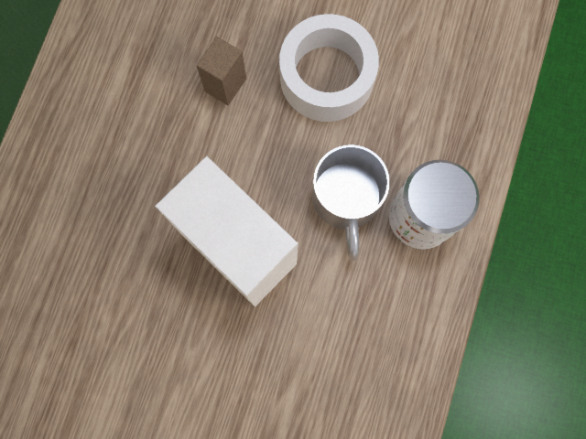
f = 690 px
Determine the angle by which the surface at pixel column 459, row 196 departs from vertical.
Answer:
90 deg
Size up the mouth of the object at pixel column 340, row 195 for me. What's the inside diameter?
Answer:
3 in
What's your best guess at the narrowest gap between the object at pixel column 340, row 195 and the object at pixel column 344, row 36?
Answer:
2 in
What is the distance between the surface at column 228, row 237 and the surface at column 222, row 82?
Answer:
8 in
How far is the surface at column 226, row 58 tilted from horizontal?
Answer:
0 deg
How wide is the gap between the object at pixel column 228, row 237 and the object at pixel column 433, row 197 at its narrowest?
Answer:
4 in
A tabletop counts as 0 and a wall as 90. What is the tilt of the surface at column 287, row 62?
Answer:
0 deg
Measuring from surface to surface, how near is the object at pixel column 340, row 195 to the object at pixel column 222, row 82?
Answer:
5 in
